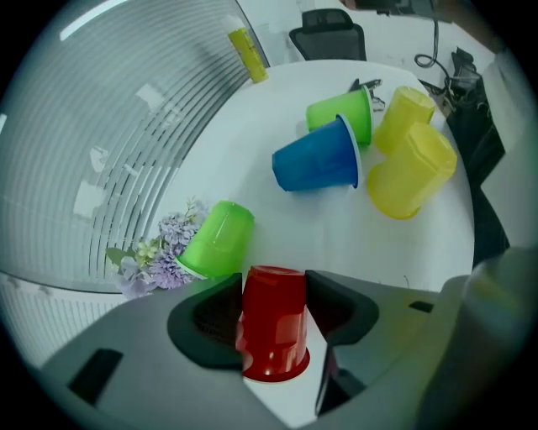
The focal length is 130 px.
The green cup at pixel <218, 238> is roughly 5 cm across.
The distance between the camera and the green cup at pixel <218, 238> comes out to 11 cm.
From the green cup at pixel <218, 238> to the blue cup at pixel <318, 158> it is 11 cm.
